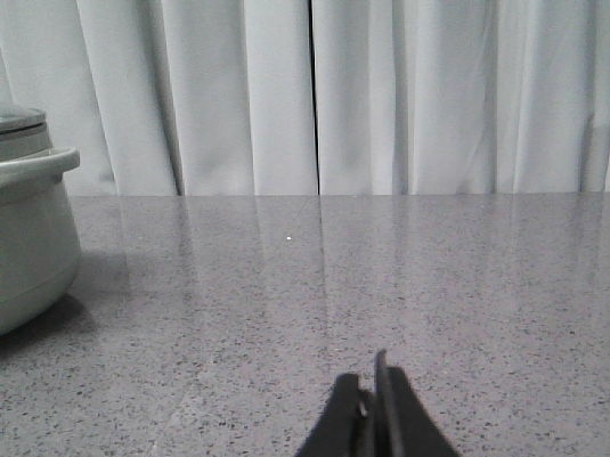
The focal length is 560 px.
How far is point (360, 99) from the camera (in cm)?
73.6
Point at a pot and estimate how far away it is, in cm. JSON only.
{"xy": [39, 238], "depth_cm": 37.7}
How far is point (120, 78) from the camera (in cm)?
73.0
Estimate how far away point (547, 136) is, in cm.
73.8
